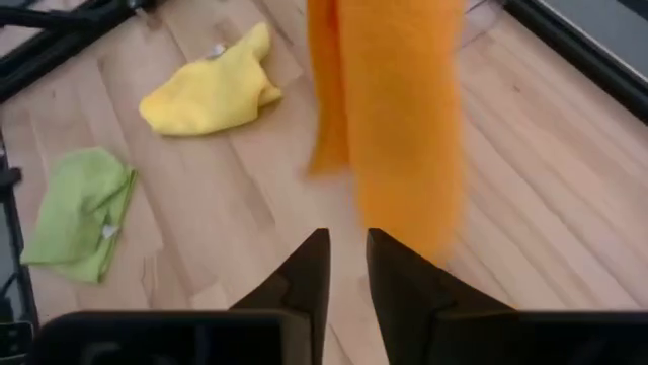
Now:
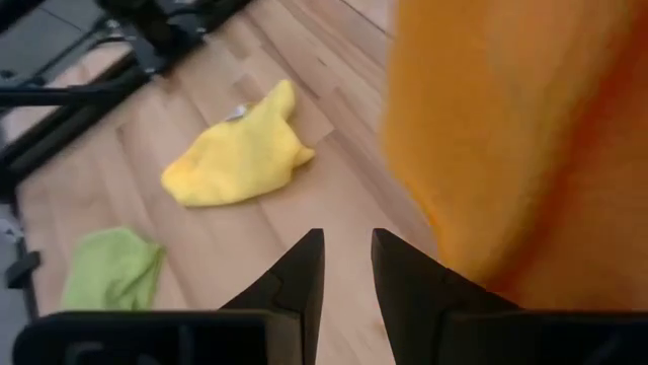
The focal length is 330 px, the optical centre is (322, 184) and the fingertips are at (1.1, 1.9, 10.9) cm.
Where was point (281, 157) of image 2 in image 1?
[251, 94]
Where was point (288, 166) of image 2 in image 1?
[255, 103]
